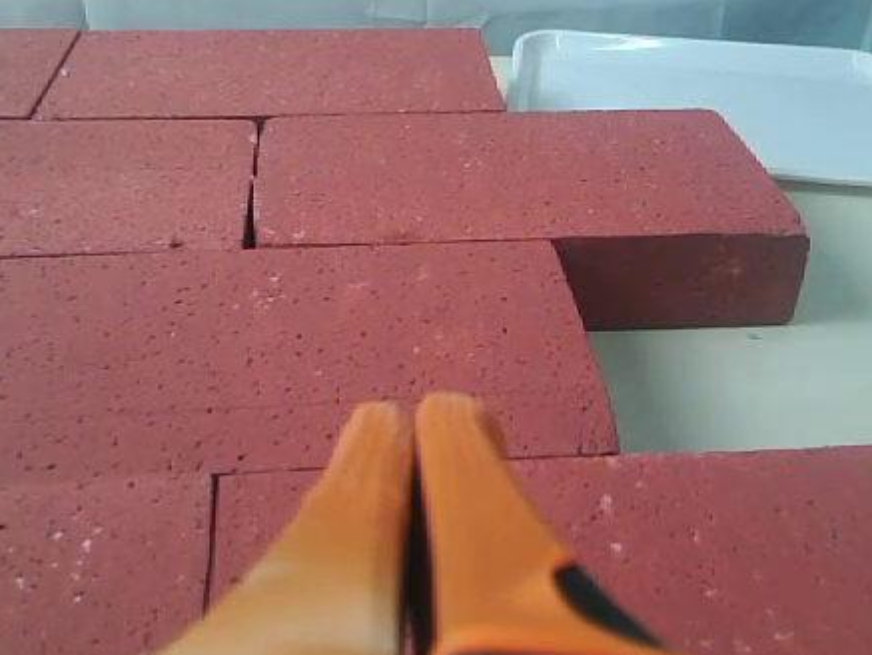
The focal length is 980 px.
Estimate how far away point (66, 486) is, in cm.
28.4
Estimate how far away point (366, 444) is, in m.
0.101
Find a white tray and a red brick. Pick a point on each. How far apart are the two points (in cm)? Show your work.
White tray: pixel (829, 114), depth ≈ 63.6 cm
Red brick: pixel (673, 232), depth ≈ 41.1 cm
Offset across the image ≈ 17.2 cm
Depth offset = 63.6 − 41.1 = 22.5 cm
Total distance = √(offset across the image² + depth offset²) = √(17.2² + 22.5²) = 28.3 cm
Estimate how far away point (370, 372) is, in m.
0.329
